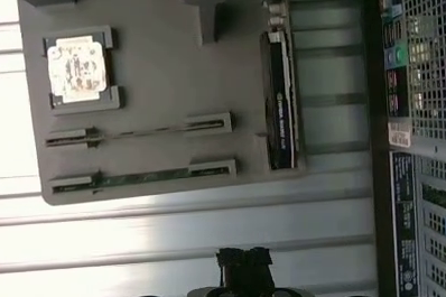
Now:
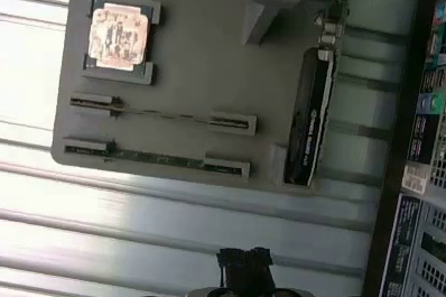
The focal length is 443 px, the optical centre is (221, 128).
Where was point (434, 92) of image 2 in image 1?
[396, 45]
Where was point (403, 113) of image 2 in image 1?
[372, 73]
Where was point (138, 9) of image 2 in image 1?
[89, 37]
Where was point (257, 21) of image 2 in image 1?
[200, 21]
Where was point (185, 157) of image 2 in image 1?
[172, 169]
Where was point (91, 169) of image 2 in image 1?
[84, 203]
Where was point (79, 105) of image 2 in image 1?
[56, 145]
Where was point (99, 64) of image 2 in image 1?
[65, 100]
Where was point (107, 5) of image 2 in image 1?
[58, 41]
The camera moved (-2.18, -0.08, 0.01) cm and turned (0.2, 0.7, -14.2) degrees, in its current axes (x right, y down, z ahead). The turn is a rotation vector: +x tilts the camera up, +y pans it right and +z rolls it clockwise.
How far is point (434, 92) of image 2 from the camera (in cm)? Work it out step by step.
In image 1: (396, 45)
Lens distortion: small
With the camera's turn undone = (396, 45) rotated by (-0.2, -0.7, 14.2) degrees = (404, 92)
Shift in x = 404 - 434 = -30 px
Pixels from centre = 404 - 221 = 183 px
Depth = (focal length · move right - pixels from centre · move ahead) / shift = (443 · (-2.18) - 183 · 0.01) / (-30) = (-965.74 - 1.83) / (-30) = -967.57 / (-30) = 32.3 cm
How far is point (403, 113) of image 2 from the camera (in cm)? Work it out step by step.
In image 1: (372, 73)
Lens distortion: small
With the camera's turn undone = (372, 73) rotated by (-0.2, -0.7, 14.2) degrees = (375, 113)
Shift in x = 375 - 403 = -28 px
Pixels from centre = 375 - 221 = 154 px
Depth = (focal length · move right - pixels from centre · move ahead) / shift = (443 · (-2.18) - 154 · 0.01) / (-28) = (-965.74 - 1.54) / (-28) = -967.28 / (-28) = 34.5 cm
